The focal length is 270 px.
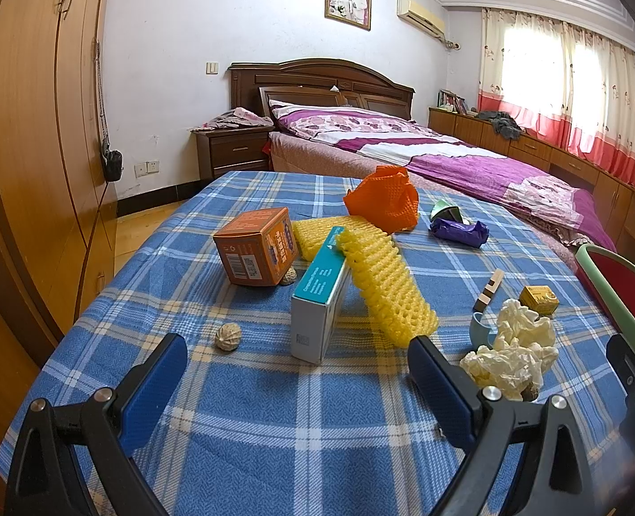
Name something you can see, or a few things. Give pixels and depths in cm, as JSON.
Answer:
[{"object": "blue plaid tablecloth", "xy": [258, 432], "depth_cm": 11.6}]

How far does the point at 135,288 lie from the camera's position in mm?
190

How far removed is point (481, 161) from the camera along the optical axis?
1299 millimetres

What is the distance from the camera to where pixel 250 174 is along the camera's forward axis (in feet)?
1.521

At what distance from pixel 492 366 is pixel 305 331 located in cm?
10.9

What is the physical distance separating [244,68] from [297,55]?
49.1cm

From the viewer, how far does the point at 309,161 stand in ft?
4.576

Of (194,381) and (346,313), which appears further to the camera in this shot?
(346,313)

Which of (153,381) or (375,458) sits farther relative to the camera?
(375,458)

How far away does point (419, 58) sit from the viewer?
251.2 cm

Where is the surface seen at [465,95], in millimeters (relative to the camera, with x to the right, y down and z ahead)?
(2041, -2175, 2815)

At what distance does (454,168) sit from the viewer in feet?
3.007

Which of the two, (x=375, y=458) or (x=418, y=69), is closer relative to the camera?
(x=375, y=458)

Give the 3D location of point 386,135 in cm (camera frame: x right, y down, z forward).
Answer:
(48.6, -84.6, 172.5)

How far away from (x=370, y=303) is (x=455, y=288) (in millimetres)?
124

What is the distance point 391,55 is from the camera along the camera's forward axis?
2.263 meters

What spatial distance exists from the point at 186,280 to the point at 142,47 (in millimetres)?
1938

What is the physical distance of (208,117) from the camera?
1.641 metres
